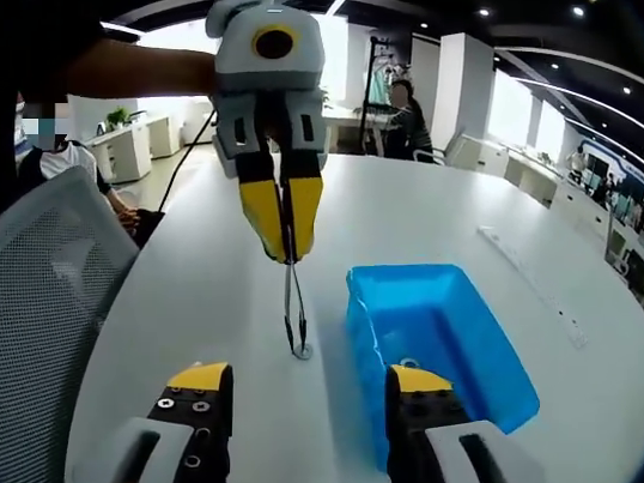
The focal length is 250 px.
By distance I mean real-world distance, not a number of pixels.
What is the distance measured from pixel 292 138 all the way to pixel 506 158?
3194mm

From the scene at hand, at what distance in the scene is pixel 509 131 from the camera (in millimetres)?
3463

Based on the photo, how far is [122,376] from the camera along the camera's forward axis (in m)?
0.14

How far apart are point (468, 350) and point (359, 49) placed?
166.68 inches

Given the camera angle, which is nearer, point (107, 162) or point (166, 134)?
point (107, 162)

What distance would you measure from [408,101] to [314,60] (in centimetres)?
205.6

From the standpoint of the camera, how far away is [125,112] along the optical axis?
2.40 metres

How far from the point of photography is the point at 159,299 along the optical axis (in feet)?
0.74

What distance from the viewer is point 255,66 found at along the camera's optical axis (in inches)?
5.33

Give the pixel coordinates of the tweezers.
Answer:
[295,305]

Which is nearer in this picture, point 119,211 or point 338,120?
point 119,211

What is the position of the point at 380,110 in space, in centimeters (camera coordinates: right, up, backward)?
(49.2, 109.7, -188.8)

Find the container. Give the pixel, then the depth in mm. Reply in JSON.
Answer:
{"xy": [473, 328], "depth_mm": 193}

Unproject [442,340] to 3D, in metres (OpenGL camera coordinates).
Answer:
(0.117, -0.094, -0.212)

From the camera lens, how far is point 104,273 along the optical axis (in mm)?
229

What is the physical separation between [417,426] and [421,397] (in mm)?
16

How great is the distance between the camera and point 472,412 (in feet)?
0.48

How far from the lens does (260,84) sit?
5.95 inches

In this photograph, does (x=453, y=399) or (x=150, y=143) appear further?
(x=150, y=143)
